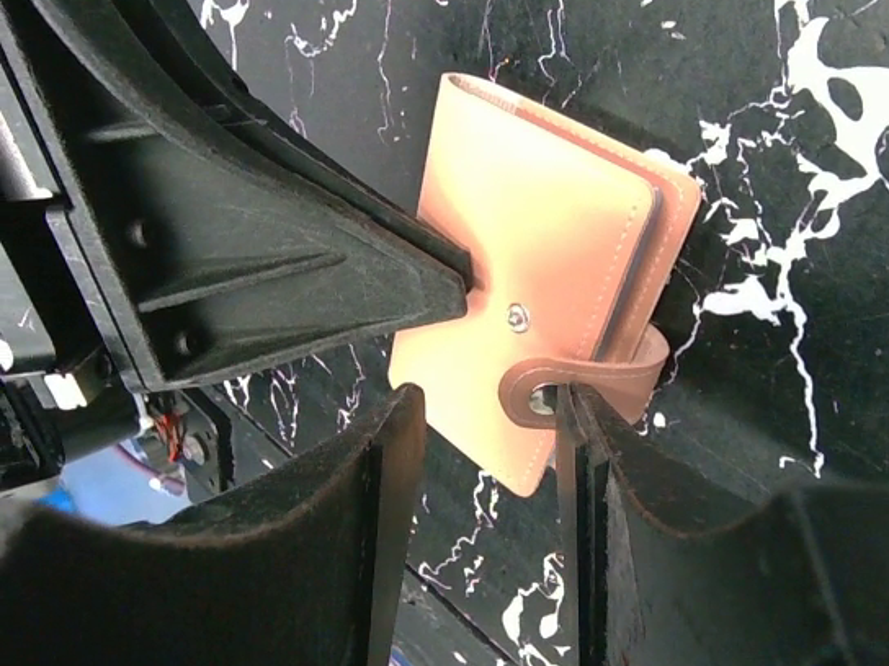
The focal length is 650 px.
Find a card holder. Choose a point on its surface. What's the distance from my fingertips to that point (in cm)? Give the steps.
Where the fingertips would meet: at (489, 393), depth ~ 14.9 cm
Card holder: at (572, 224), depth ~ 15.7 cm
Ahead = object depth - fingertip depth = 15.7 - 14.9 = 0.8 cm
Right of the fingertips ~ 2.0 cm
Down from the fingertips ~ -4.0 cm
Total distance = sqrt(ahead**2 + right**2 + down**2) = sqrt(0.8**2 + 2.0**2 + (-4.0)**2) = 4.5 cm
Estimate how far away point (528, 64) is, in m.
0.173
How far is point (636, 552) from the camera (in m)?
0.063
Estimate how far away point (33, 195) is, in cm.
13.5
